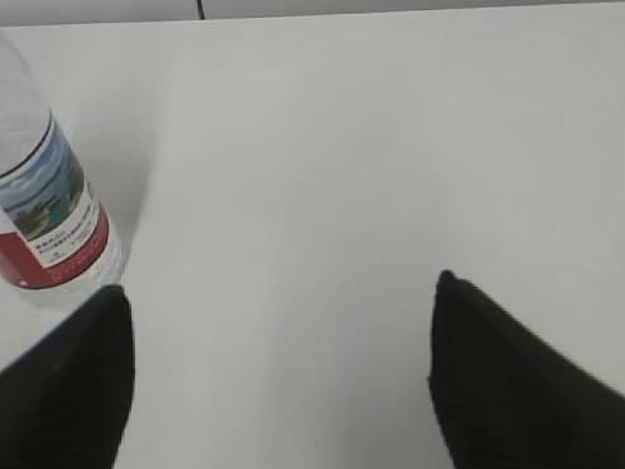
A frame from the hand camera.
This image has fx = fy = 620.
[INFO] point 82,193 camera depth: 12 in
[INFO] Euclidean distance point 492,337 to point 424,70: 15 in
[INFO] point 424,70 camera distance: 18 in
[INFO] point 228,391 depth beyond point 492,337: 9 in
